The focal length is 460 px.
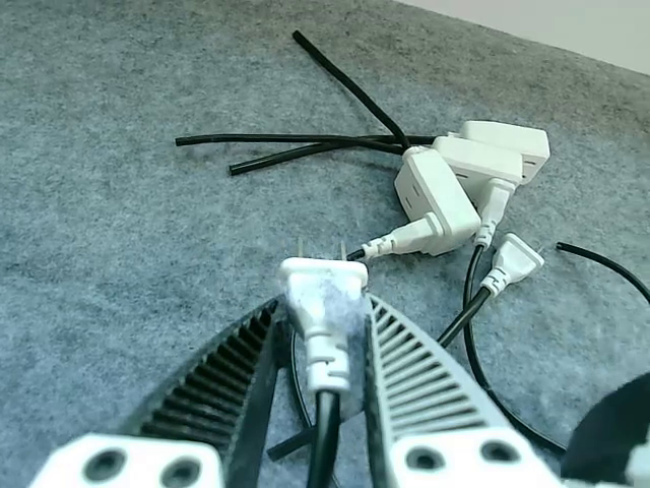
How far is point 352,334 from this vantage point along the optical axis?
119mm

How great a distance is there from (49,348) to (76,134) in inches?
4.46

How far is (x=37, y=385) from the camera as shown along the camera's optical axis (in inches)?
6.62

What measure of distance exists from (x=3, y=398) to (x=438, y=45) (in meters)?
0.34

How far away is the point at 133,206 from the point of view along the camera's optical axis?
0.22m

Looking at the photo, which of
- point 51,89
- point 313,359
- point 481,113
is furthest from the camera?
point 481,113

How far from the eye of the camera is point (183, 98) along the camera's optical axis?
0.26 metres

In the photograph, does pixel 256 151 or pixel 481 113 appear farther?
pixel 481 113

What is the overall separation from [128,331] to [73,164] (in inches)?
3.70

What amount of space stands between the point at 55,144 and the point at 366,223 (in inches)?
6.30

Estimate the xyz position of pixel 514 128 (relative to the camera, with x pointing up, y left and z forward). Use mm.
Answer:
(64, -106, 256)

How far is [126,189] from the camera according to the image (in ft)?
0.73

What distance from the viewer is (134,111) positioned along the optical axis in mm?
250

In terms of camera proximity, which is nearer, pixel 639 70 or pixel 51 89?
pixel 51 89

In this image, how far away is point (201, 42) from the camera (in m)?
0.29

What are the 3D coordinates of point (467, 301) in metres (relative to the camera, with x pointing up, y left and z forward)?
(-0.027, -0.067, 0.214)

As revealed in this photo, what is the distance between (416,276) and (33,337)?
0.17 metres

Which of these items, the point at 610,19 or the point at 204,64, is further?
the point at 610,19

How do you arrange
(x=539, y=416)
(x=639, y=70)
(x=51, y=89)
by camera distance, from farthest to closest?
(x=639, y=70), (x=51, y=89), (x=539, y=416)

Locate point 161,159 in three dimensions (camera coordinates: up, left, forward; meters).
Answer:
(0.043, 0.084, 0.236)

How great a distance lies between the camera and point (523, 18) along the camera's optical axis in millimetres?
361

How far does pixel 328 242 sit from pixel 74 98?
0.517ft

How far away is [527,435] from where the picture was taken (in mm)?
192
